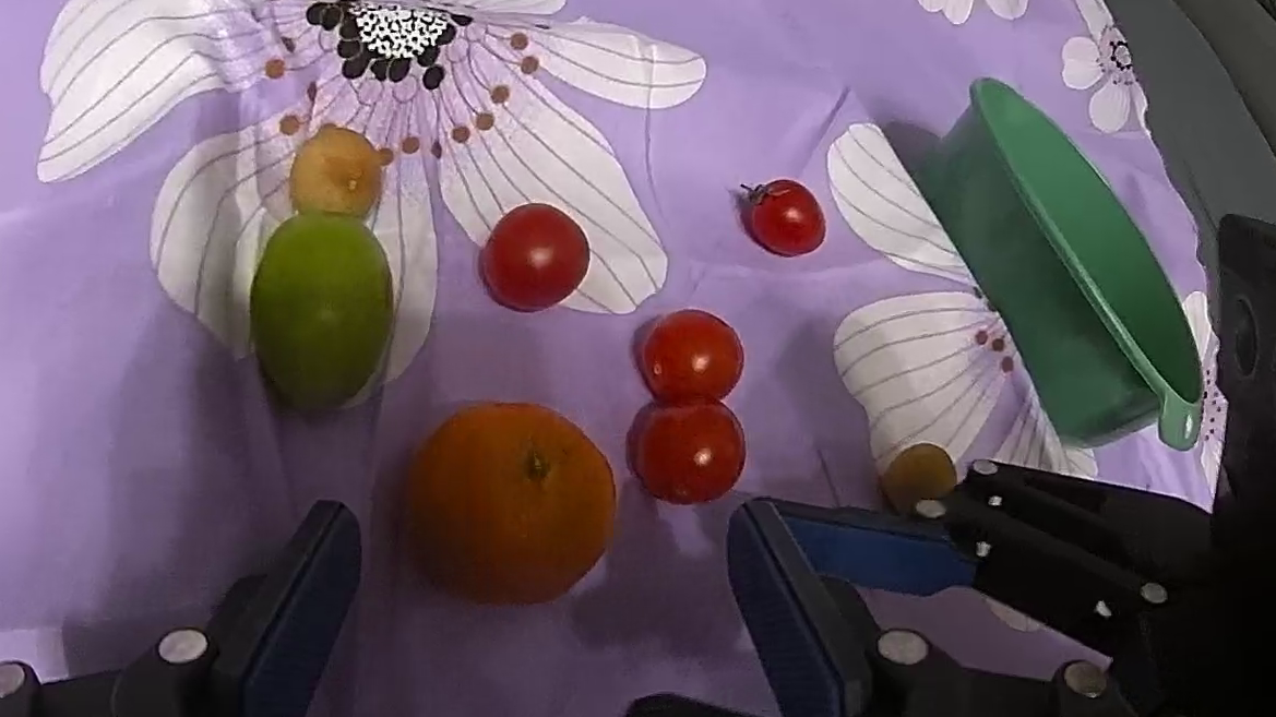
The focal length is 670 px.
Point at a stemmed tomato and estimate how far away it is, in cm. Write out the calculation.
Location: (785, 216)
Edges: (772, 181), (794, 257)
Apparent size = √((794 − 772)² + (257 − 181)²) = 79 px
Actual size ≈ 2.9 cm
Distance from the camera = focal length × actual size / apparent size = 670 × 2.9 / 79 = 24.6 cm
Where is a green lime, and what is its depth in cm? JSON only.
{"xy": [321, 312], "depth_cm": 13.3}
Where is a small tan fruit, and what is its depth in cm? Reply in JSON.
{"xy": [335, 172], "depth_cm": 16.2}
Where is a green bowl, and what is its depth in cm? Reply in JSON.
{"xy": [1088, 241], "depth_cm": 32.5}
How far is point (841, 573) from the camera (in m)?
0.14
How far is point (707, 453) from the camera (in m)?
0.16
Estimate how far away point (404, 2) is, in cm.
19.2
